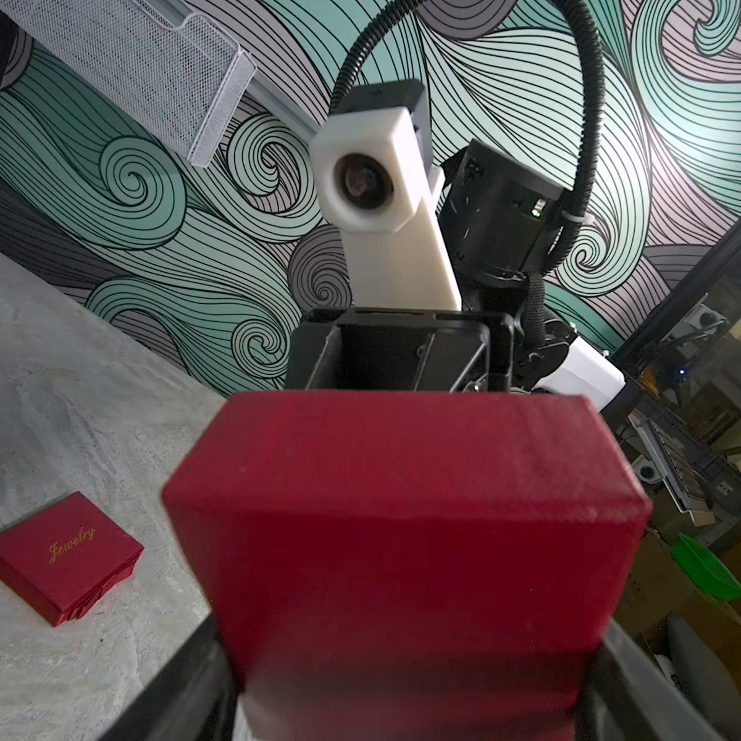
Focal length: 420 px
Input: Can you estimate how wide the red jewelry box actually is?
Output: 9.2 cm
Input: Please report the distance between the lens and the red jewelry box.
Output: 36.6 cm
